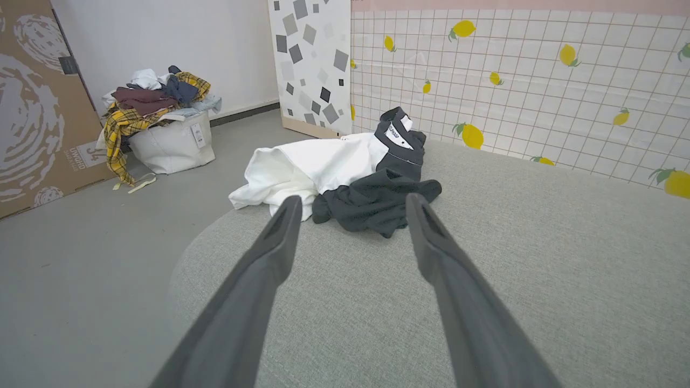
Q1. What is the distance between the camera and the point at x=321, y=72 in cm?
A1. That's 127.0 centimeters.

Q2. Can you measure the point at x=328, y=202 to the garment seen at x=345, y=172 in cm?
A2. Estimated: 4.5 centimeters.

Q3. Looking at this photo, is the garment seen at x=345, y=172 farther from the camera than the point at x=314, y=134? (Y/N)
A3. N.

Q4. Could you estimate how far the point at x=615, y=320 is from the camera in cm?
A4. About 19.9 centimeters.

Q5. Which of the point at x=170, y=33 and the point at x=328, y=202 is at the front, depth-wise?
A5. The point at x=328, y=202.

